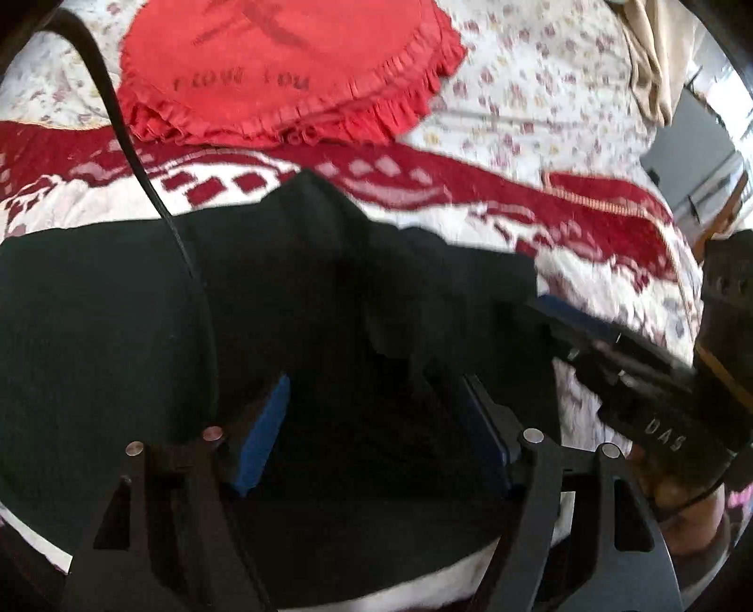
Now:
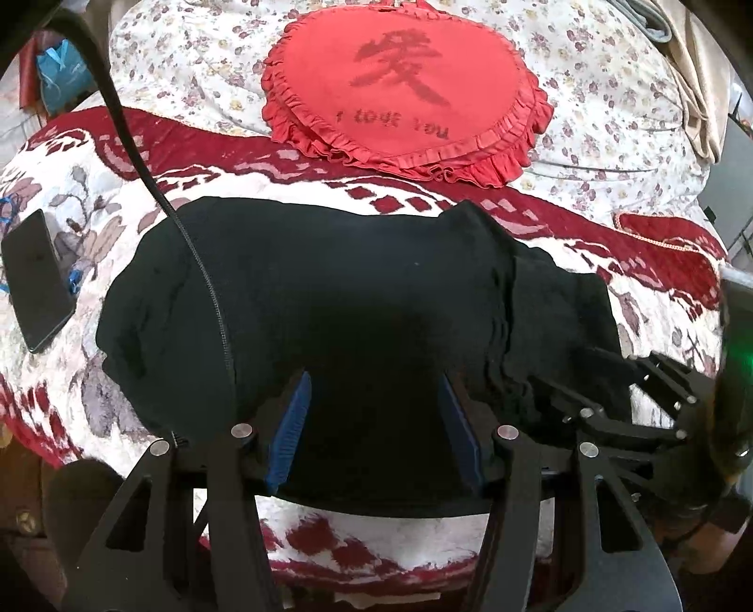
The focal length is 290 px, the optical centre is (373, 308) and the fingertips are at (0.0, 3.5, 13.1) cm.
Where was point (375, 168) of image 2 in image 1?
[210, 141]
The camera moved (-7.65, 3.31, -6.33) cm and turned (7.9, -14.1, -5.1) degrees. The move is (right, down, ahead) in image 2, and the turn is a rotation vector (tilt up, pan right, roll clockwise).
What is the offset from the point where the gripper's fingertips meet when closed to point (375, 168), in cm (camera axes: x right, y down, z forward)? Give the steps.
Match in image 1: (210, 141)
Lens distortion: too large to triangulate
Estimated depth: about 29.6 cm
Right of the camera: about 0.3 cm
Down from the camera: about -15.6 cm
From the fingertips = (right, down, depth) - fingertips = (0.3, -15.6, 29.6) - (0.0, 3.5, 13.1) = (0.3, -19.1, 16.5) cm
Between the fingers? no
